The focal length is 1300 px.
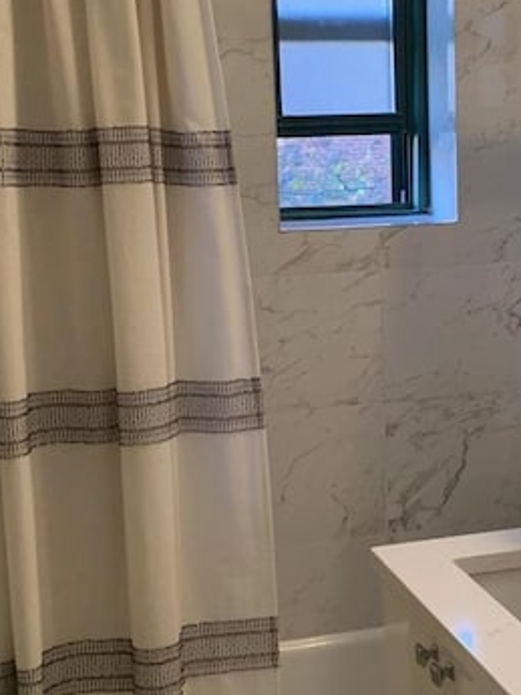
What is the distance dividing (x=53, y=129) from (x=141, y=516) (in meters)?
0.59

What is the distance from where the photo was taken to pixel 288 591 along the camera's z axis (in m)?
2.84

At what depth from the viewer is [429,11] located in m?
2.86

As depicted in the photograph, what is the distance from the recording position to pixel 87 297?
2.01 m

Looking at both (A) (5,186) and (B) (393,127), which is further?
(B) (393,127)

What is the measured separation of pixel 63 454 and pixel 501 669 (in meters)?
0.75

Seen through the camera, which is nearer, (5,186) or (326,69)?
(5,186)

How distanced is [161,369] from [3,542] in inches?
13.8

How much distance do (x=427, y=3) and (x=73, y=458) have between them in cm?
141

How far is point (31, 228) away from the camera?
6.54ft

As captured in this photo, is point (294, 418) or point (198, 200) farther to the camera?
point (294, 418)

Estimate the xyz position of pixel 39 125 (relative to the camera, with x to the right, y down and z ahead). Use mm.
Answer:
(-327, -330, 1976)

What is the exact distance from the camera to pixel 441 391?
284cm

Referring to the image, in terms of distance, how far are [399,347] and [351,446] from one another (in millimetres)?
237

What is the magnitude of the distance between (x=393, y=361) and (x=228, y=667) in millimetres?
922

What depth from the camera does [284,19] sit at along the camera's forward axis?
290 cm

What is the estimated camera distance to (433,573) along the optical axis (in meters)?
2.04

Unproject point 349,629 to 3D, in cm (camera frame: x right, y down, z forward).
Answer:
(20, 62, 287)

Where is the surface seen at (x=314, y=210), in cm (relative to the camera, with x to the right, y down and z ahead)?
(12, -31, 295)

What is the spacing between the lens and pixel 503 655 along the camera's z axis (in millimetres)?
1724

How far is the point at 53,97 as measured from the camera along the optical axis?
1960mm
